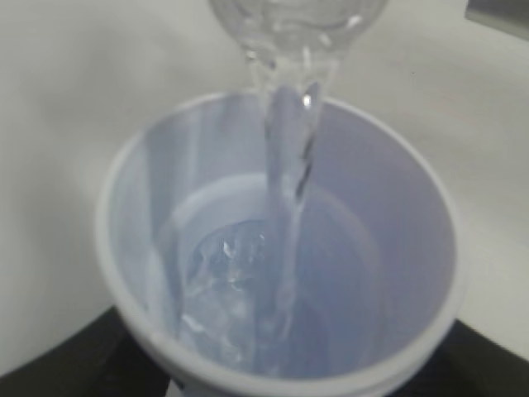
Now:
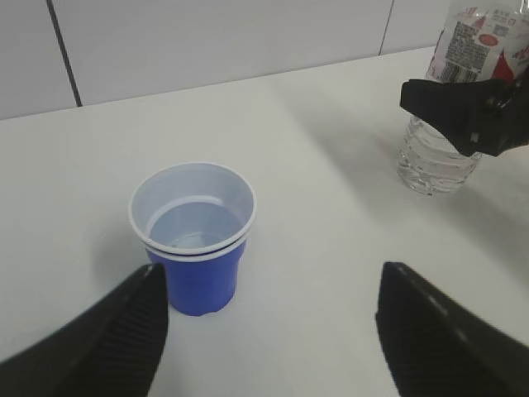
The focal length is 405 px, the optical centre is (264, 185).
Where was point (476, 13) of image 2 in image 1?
out of view
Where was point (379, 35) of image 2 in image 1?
out of view
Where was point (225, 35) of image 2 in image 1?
out of view
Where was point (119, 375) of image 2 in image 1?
on the gripper
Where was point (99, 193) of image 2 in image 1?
out of view
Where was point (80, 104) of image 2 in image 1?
out of view
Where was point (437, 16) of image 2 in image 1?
out of view
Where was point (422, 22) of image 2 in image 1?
out of view
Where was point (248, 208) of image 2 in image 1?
moved
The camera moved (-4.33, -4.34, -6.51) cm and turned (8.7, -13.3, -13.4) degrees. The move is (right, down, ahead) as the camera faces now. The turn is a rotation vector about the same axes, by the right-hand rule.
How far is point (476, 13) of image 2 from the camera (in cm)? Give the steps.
Match in image 1: out of view, so can't triangulate
Depth by eye ≈ 28.0 cm
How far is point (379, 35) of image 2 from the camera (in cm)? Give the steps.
Match in image 1: out of view, so can't triangulate
Depth by eye ≈ 55.3 cm
